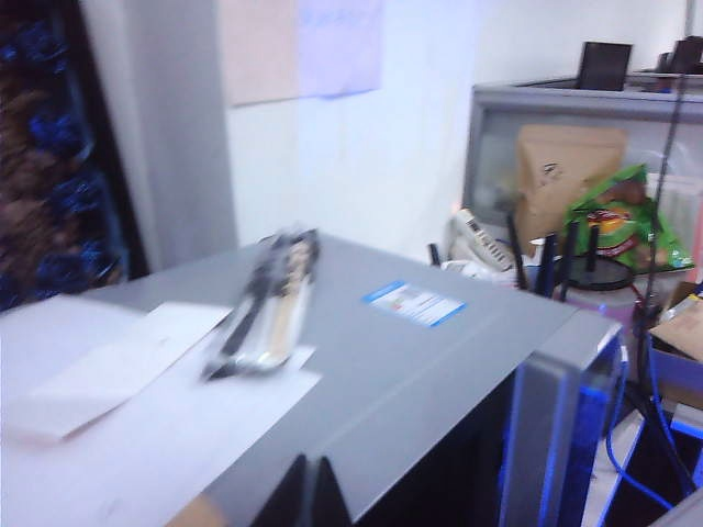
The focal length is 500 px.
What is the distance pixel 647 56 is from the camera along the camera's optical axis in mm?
2177

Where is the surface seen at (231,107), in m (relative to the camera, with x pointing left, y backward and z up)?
(0.146, -0.565, 0.178)

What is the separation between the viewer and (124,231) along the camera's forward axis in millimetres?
547

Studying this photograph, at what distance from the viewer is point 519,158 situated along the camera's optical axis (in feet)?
3.524

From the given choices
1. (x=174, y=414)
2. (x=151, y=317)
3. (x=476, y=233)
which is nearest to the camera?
(x=174, y=414)

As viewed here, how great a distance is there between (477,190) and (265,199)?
73.9cm

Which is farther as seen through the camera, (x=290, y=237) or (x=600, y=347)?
(x=290, y=237)

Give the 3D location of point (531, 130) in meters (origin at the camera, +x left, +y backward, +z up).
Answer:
(-0.356, -1.047, 0.282)

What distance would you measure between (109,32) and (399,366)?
58.4cm

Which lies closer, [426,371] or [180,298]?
[426,371]

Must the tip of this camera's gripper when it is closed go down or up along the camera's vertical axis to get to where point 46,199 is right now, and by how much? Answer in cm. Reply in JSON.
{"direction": "up", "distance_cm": 10.3}

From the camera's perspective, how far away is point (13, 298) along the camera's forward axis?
0.466m

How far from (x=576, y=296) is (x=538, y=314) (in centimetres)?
48.7

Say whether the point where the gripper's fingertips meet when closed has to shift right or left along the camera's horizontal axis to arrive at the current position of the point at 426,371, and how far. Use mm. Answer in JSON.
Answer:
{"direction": "right", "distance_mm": 47}

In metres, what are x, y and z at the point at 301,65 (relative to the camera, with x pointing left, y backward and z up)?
(0.074, -0.629, 0.251)

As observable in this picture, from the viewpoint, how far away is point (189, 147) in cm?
62.2

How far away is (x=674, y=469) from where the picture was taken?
25.55 inches

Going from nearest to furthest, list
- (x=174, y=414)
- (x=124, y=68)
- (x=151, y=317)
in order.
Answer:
(x=174, y=414)
(x=151, y=317)
(x=124, y=68)

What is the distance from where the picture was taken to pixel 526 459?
0.325 meters

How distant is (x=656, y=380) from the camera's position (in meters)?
0.682

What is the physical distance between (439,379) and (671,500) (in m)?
0.595

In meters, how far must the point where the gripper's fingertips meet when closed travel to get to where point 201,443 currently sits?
0.151

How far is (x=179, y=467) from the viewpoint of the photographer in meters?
0.211

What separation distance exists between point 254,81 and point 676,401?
0.687 metres

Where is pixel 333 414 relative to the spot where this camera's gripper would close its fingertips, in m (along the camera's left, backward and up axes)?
(0.004, -0.153, -0.037)

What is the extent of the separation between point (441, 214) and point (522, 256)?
19.6 cm
